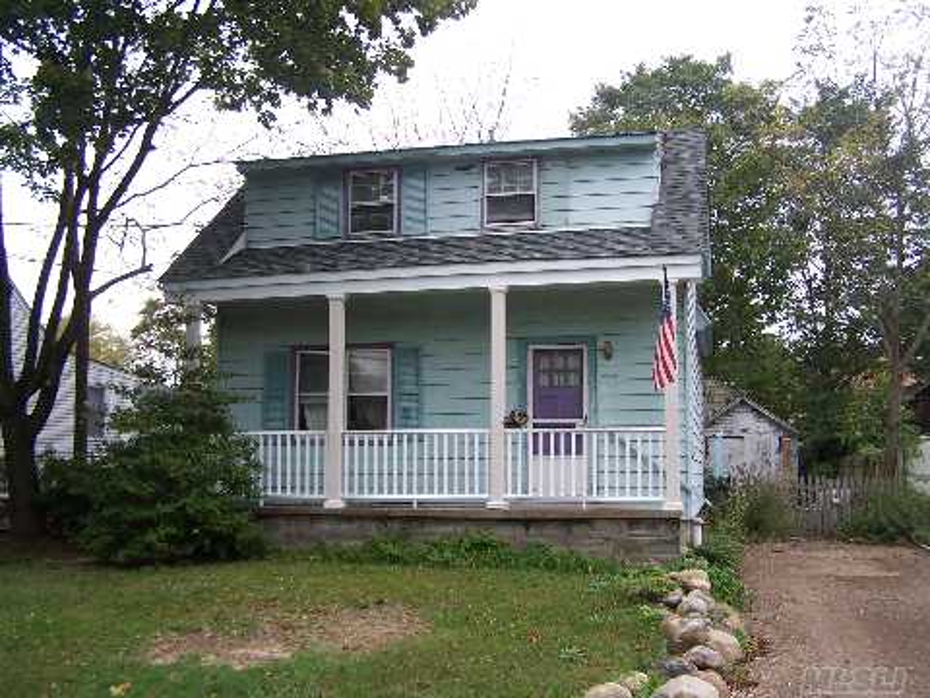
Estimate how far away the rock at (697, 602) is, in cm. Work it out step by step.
Opposite edges: (678, 604), (714, 604)
Actual span ≈ 31.3 cm
Span in the image = 714 − 678 = 36 px
Focal length ≈ 1020 px
Depth = focal length × actual span ÷ span in the image = 1020 × 31.3 ÷ 36 = 886.8 cm
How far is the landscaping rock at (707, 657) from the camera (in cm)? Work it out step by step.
Opposite edges: (687, 650), (724, 668)
Actual span ≈ 30.1 cm
Span in the image = √((724 − 687)² + (668 − 650)²) = 41 px
Depth = focal length × actual span ÷ span in the image = 1020 × 30.1 ÷ 41 = 748.8 cm
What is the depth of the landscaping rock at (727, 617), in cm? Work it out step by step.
Opposite edges: (712, 613), (746, 630)
Actual span ≈ 34.5 cm
Span in the image = √((746 − 712)² + (630 − 613)²) = 38 px
Depth = focal length × actual span ÷ span in the image = 1020 × 34.5 ÷ 38 = 926.1 cm
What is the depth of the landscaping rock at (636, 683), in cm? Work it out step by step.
Opposite edges: (618, 680), (650, 679)
Actual span ≈ 21.1 cm
Span in the image = √((650 − 618)² + (680 − 679)²) = 32 px
Depth = focal length × actual span ÷ span in the image = 1020 × 21.1 ÷ 32 = 672.6 cm
